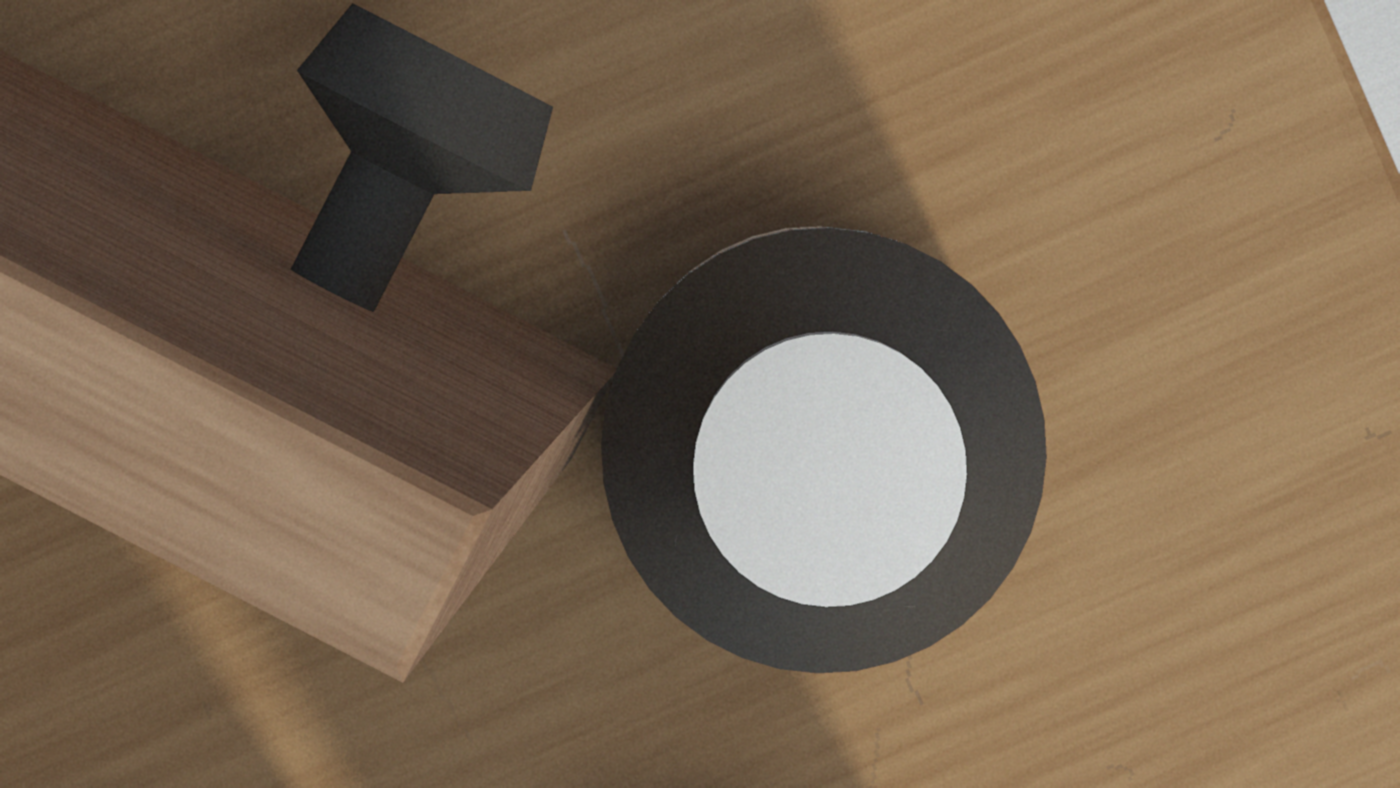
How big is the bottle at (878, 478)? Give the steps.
Real size ~ 5.3 cm
Endpoints: (625, 351), (1022, 550)
Apparent size = sqrt((1022 - 625)**2 + (550 - 351)**2) = 444 px
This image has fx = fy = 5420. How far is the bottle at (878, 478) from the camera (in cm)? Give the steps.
Distance = focal length * real size / apparent size = 5420 * 5.3 / 444 = 64.7 cm
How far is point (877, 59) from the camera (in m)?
0.76
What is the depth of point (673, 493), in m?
0.63
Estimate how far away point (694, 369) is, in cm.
62.7
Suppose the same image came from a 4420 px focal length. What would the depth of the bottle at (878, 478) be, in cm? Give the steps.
Distance = focal length * real size / apparent size = 4420 * 5.3 / 444 = 52.8 cm
